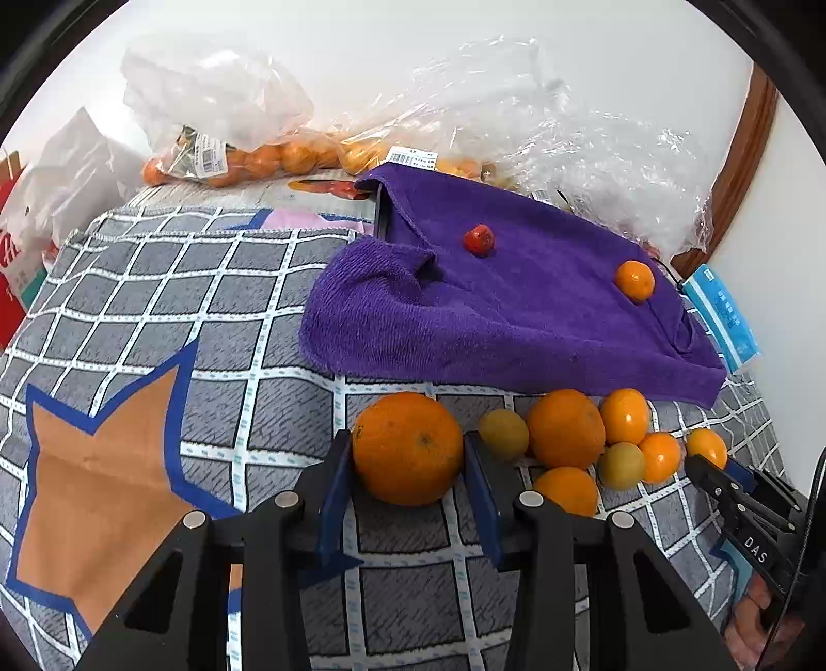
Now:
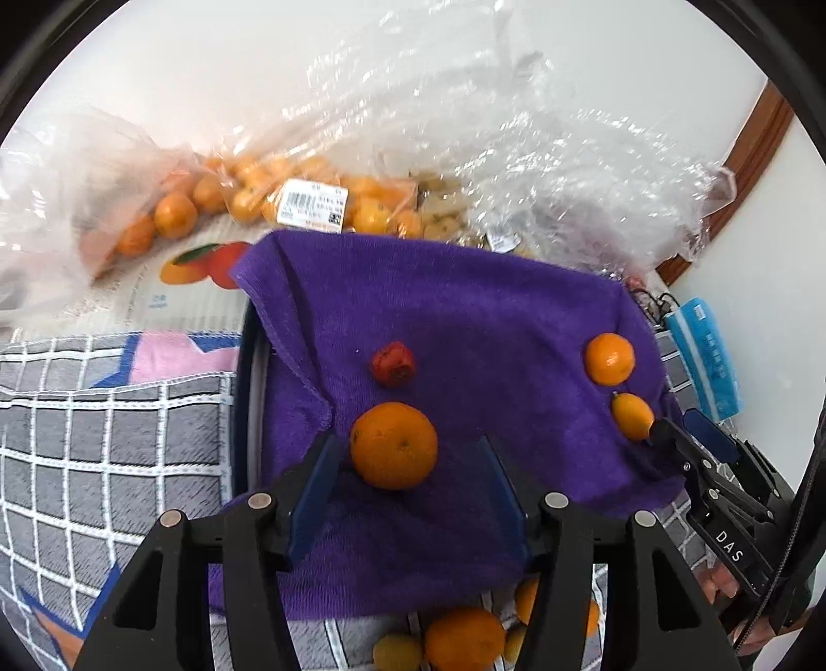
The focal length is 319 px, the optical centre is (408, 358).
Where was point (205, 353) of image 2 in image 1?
[332, 222]
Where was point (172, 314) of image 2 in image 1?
[300, 204]
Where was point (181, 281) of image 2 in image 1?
[307, 190]
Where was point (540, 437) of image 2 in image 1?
[590, 312]
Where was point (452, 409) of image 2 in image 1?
[522, 277]
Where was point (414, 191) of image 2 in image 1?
[479, 167]
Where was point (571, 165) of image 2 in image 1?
[589, 150]
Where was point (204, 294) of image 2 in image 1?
[327, 199]
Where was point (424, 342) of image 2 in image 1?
[496, 243]
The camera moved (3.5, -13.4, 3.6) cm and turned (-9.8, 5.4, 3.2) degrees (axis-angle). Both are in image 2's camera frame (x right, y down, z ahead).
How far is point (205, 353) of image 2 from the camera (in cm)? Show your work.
In image 1: (332, 222)
Lens distortion: too large to triangulate
Depth by eye ~ 16.2 cm
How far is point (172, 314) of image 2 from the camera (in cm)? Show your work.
In image 1: (300, 204)
Lens distortion: too large to triangulate
Depth by eye ~ 16.6 cm
